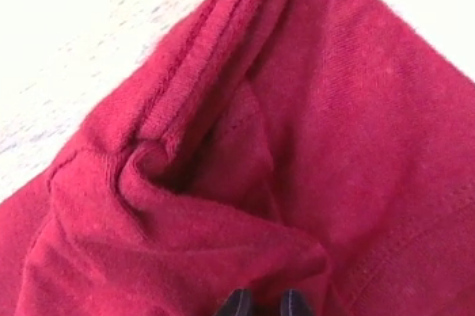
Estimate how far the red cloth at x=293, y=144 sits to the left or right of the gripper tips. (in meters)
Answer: 0.008 m right.
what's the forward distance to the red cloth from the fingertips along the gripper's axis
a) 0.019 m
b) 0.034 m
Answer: b
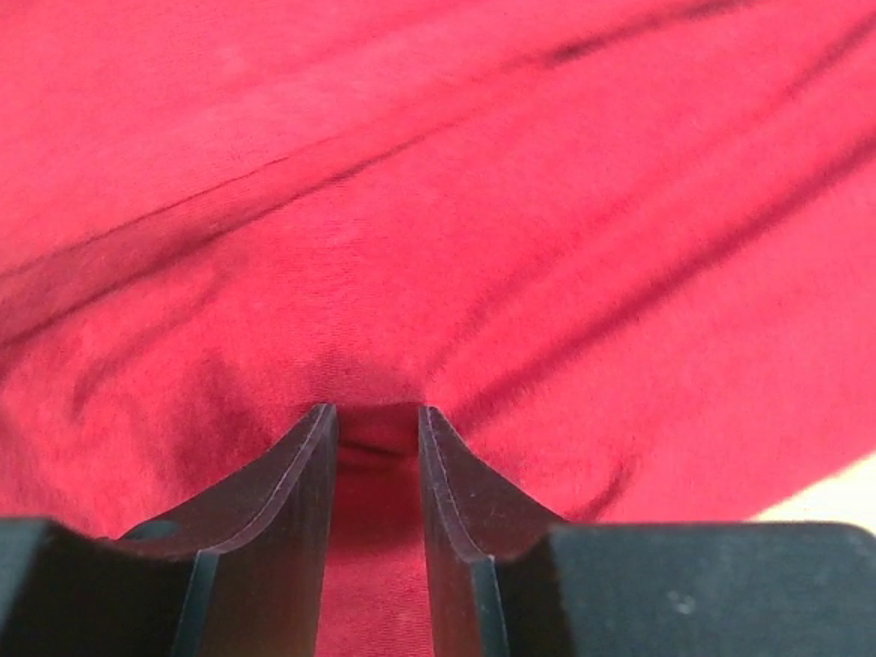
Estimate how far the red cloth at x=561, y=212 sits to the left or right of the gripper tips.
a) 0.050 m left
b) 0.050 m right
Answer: b
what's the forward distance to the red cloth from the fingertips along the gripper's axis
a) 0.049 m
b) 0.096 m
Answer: a
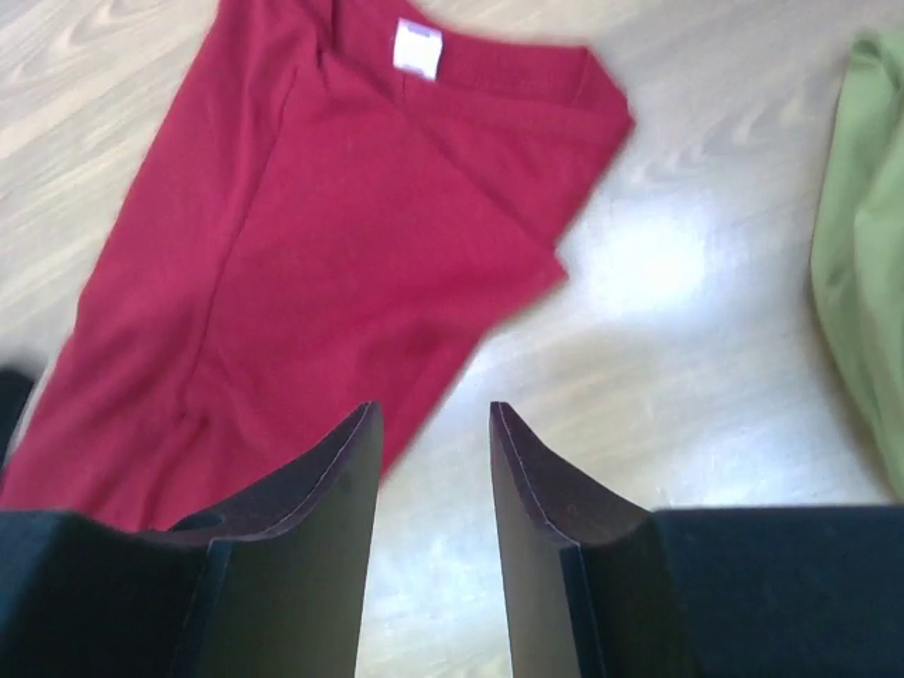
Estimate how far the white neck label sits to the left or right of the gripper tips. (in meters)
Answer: 0.012 m left.
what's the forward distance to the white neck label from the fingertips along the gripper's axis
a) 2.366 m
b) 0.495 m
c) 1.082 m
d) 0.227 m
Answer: d
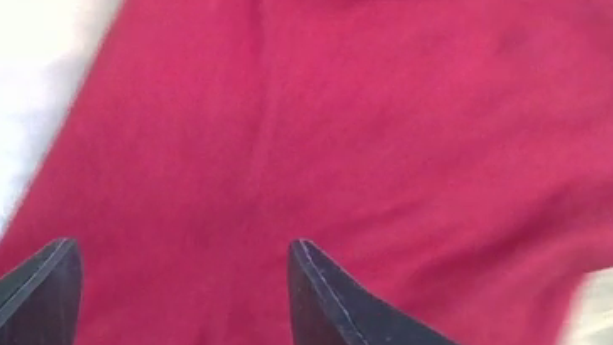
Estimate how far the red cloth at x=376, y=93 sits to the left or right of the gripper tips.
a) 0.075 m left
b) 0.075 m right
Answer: b
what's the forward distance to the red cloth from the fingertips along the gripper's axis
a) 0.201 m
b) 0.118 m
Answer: b
